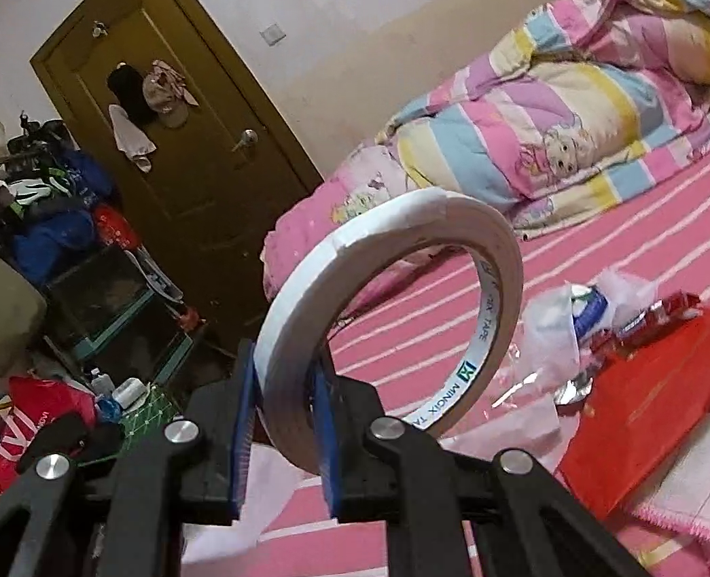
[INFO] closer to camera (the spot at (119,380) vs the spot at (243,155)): The spot at (119,380).
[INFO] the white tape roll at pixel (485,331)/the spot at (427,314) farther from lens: The spot at (427,314).
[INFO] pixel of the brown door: (172,141)
